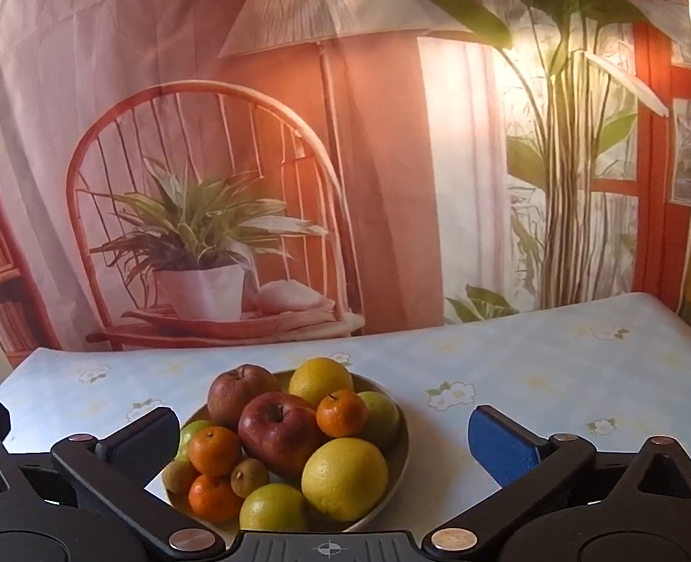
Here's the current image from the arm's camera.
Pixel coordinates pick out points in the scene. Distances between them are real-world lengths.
distance point [327, 279] to point [191, 242]: 18.8cm.
depth at point [154, 95]: 48.2cm.
point [622, 204] depth value: 49.8cm.
estimated 3D distance, point [622, 204] to point [121, 183]: 66.3cm.
point [121, 183] camera depth: 53.9cm.
point [337, 413] range from camera: 29.5cm.
